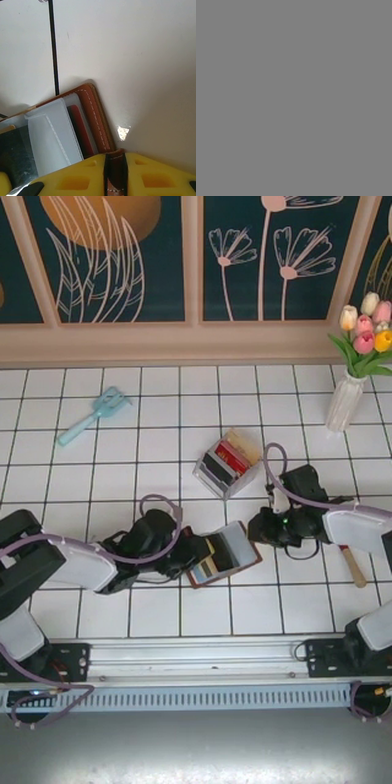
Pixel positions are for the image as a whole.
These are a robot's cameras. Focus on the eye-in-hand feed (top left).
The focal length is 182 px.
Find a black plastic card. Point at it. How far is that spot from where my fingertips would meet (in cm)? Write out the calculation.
Where the fingertips would meet: pixel (115, 163), depth ≈ 9.3 cm
Black plastic card: pixel (11, 156), depth ≈ 13.4 cm
Forward = object depth - fingertip depth = 13.4 - 9.3 = 4.1 cm
Right of the fingertips ≈ -7.7 cm
Down from the fingertips ≈ 1.1 cm
Total distance = sqrt(forward^2 + right^2 + down^2) = sqrt(4.1^2 + (-7.7)^2 + 1.1^2) = 8.8 cm
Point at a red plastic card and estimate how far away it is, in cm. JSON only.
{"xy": [79, 129], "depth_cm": 10.0}
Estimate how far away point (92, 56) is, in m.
0.097
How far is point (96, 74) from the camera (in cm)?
9.8
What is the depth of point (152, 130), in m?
0.086
